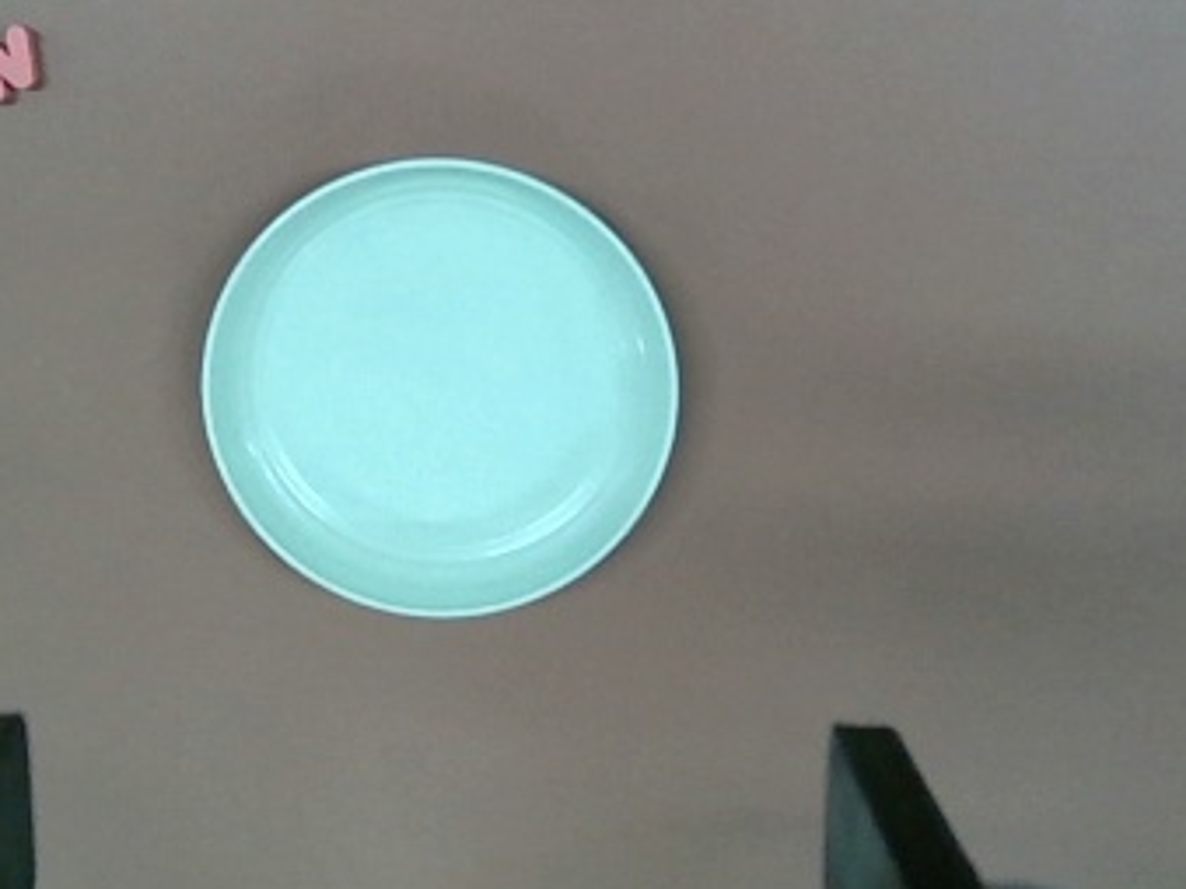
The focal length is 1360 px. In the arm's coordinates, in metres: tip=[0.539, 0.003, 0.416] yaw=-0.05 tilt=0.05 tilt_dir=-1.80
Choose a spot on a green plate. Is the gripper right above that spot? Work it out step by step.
Green plate: pixel (439, 386)
Spot straight below the gripper: (503, 242)
Gap right in the image ≈ -0.028 m
Gap up in the image ≈ -0.063 m
Image right, in the arm's axes = (cos(yaw), sin(yaw)) = (cos(-0.05), sin(-0.05)) = (0.999, -0.050)
Image up, in the arm's axes = (-sin(yaw), cos(yaw)) = (0.050, 0.999)
Move = gap right × image right + gap up × image up = -0.028 × (0.999, -0.050) + (-0.063) × (0.050, 0.999) = (-0.031, -0.062) m
New position = tip + move = (0.539, 0.003) + (-0.031, -0.062) = (0.508, -0.059) m
Distance to move = √((-0.031)² + (-0.062)²) = 0.069 m
Lined up (within 0.02 m)? 0.069 ≥ 0.02, so no
